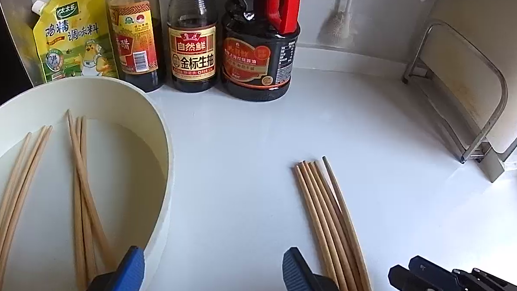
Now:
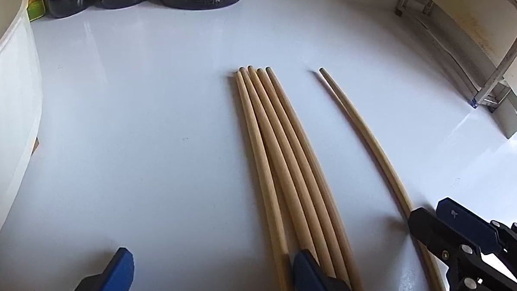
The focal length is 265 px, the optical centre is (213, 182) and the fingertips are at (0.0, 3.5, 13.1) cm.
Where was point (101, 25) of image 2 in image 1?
[175, 105]
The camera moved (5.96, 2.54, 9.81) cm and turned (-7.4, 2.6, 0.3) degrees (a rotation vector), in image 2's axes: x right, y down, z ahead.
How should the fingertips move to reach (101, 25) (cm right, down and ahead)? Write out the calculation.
Same point in image 1: (175, 105)
Lens distortion: too large to triangulate
Estimated depth ~ 22.0 cm
Right of the camera ~ -11.6 cm
Down from the camera ~ -16.2 cm
From the fingertips = (right, down, depth) - fingertips = (-11.6, -16.2, 22.0) - (0.0, 3.5, 13.1) = (-11.6, -19.7, 8.9) cm
Would the fingertips close on that exact spot? no
